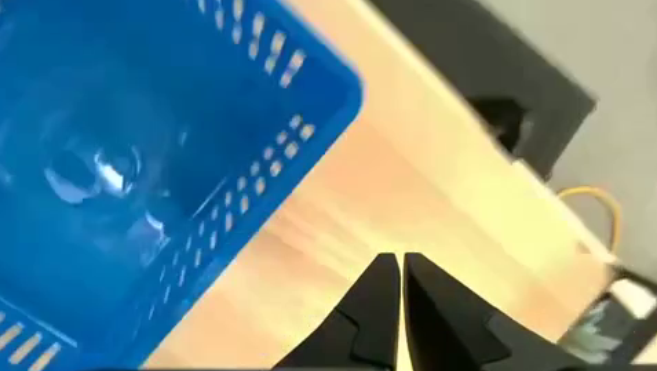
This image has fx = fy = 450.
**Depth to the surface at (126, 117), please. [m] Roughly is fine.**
0.20

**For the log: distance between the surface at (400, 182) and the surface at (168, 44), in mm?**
123

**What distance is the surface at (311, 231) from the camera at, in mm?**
227

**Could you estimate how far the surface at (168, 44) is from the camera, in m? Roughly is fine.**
0.20

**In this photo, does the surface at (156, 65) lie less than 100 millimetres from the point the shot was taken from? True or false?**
False.

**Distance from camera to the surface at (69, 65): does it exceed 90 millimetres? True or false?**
True.

